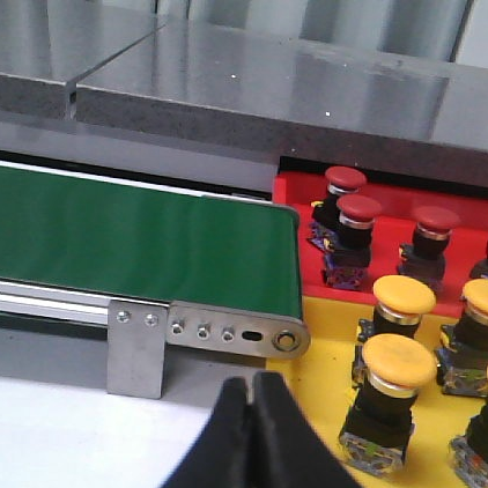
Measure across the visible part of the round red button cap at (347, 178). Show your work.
Physical size ≈ 3.5 cm
Edge pixels: (327, 178), (366, 178)
Size in pixels = 366 − 327 = 39 px
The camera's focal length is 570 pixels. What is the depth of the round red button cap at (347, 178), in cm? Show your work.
Depth = focal length × physical size ÷ size in pixels = 570 × 3.5 ÷ 39 = 51.2 cm
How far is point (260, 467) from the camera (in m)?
0.090
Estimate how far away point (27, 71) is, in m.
0.594
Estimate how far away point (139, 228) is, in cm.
38.8
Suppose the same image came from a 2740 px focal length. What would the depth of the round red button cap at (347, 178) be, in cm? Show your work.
Depth = focal length × physical size ÷ size in pixels = 2740 × 3.5 ÷ 39 = 245.9 cm
